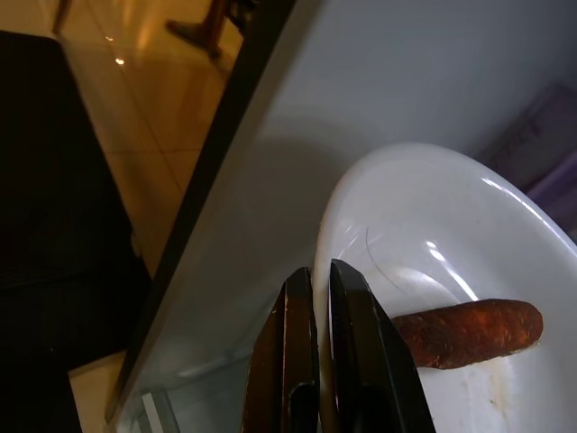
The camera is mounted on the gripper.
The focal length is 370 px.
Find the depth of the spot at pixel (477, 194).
The camera is 164 mm from the spot at pixel (477, 194).
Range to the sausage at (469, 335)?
That's 137 mm.
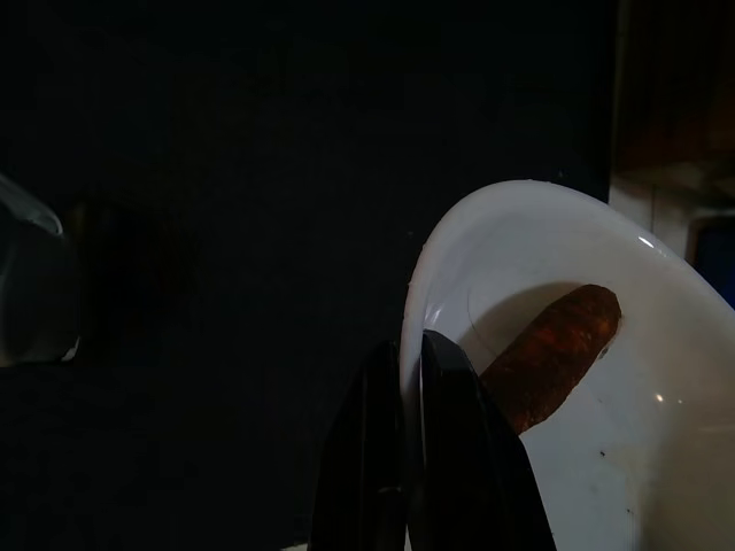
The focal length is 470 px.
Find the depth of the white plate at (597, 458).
The camera is 156 mm from the white plate at (597, 458).
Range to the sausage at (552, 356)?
That's 138 mm.
